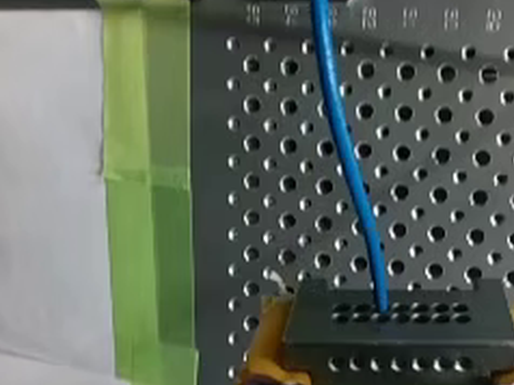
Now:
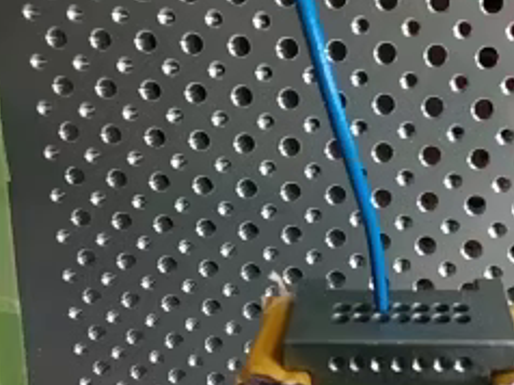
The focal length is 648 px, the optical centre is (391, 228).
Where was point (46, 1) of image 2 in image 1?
[248, 299]
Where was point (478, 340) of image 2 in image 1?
moved
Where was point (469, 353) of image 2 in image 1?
moved
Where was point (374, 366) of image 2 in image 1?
moved
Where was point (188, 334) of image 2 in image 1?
out of view
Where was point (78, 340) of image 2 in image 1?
out of view
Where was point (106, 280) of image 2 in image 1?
out of view
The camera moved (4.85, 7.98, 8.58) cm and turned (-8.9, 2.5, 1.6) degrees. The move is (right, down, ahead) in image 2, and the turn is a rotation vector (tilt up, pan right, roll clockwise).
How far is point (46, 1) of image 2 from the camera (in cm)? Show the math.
Same point in image 1: (248, 299)
Lens distortion: small
Without the rotation = (248, 299) rotated by (8.9, -2.5, -1.6) degrees = (220, 203)
Shift in y = 203 - 1 = 202 px
Pixels from centre = 203 - 228 = -25 px
Depth = (focal length × move down - pixels from centre × move ahead) / shift = (648 × 7.98 - (-25) × 8.58) / 202 = (5171.04 - (-214.5)) / 202 = 5385.54 / 202 = 26.7 cm
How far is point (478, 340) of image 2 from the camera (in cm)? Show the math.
Same point in image 1: it moved, so can't triangulate
Estimated depth ≈ 11.8 cm
